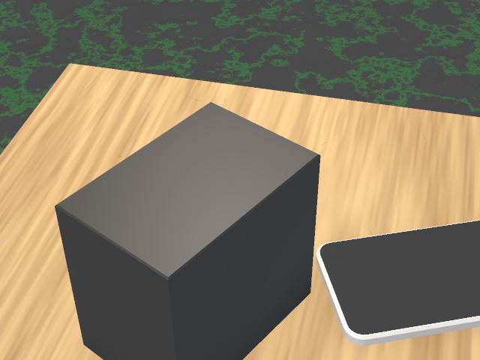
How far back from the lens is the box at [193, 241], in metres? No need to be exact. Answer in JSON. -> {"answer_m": 0.3}
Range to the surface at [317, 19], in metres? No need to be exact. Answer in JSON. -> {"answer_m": 2.1}
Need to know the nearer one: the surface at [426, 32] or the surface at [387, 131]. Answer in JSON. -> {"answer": "surface at [387, 131]"}
